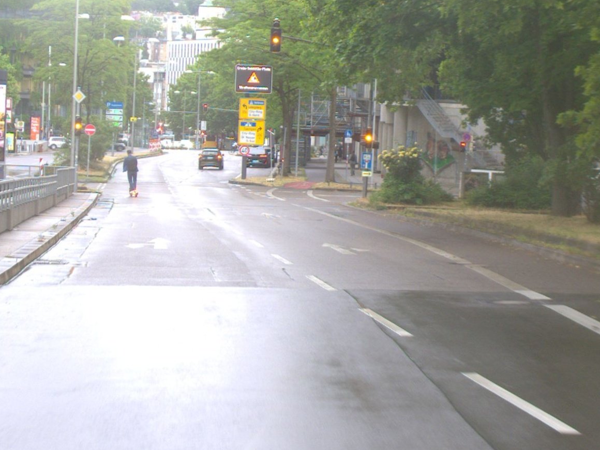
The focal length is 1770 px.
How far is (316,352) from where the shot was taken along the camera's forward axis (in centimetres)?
1499

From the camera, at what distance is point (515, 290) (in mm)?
22821

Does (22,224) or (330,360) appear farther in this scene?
(22,224)

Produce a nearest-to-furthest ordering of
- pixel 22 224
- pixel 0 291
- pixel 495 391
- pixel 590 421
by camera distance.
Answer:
1. pixel 590 421
2. pixel 495 391
3. pixel 0 291
4. pixel 22 224

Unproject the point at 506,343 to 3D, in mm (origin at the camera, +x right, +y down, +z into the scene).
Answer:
(1829, 1043, 15816)

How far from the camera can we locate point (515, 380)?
1334cm

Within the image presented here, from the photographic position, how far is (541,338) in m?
16.5

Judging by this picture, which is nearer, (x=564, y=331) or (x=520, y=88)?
(x=564, y=331)

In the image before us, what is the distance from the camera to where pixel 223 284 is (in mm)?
22775

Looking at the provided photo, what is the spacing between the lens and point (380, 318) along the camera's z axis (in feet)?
59.2

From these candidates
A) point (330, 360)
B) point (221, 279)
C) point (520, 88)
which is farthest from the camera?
point (520, 88)

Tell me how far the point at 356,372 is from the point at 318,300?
22.1 ft

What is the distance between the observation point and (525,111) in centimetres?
5109

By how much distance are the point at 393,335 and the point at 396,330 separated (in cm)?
19

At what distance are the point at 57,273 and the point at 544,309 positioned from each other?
7.55m

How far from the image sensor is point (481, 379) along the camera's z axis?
13.0m

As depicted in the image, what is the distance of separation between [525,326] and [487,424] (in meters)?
6.96

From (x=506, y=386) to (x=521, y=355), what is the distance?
2.30m

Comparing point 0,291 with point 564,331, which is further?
point 0,291

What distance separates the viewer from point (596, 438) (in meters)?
10.3

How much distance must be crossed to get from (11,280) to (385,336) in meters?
6.90

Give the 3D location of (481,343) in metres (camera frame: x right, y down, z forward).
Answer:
(1.61, 1.04, 15.78)

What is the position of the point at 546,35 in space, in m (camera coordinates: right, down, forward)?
(5.48, -4.19, 39.52)
